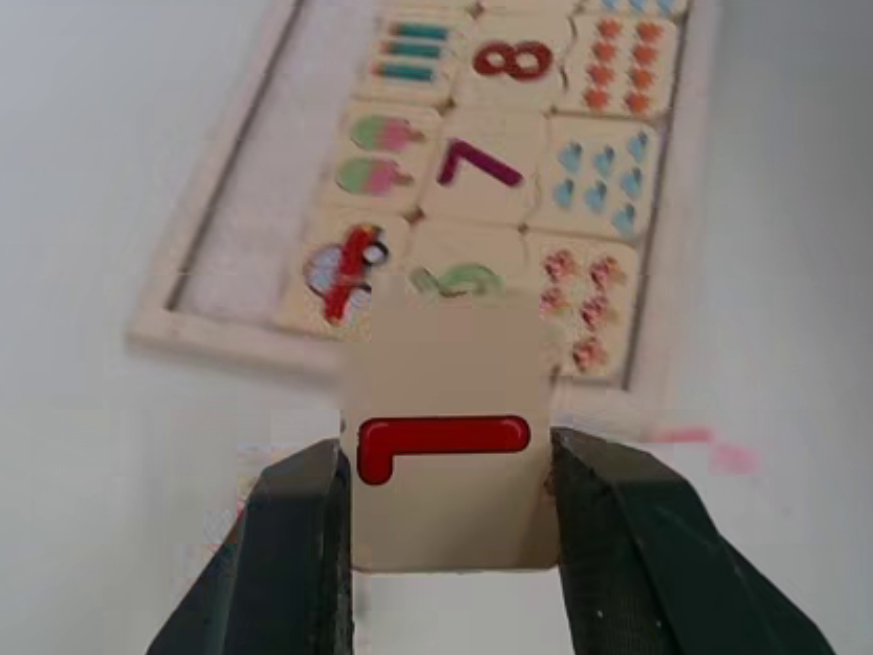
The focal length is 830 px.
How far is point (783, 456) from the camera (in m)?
0.17
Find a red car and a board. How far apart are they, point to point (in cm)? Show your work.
Red car: at (336, 271), depth ≈ 19.9 cm
Board: at (481, 72), depth ≈ 22.0 cm
Difference in the image plane ≈ 6.8 cm
Depth difference = 22.0 − 19.9 = 2.1 cm
Total distance = √(difference in the image plane² + depth difference²) = √(6.8² + 2.1²) = 7.1 cm
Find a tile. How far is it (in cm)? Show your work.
Location: (603, 164)
Edge pixels: (540, 169), (654, 184)
Span in the image = √((654 − 540)² + (184 − 169)²) = 115 px
True span ≈ 2.7 cm
Distance from the camera = focal length × true span / span in the image = 830 × 2.7 / 115 = 19.5 cm
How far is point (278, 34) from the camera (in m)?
0.24
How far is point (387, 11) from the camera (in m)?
0.24
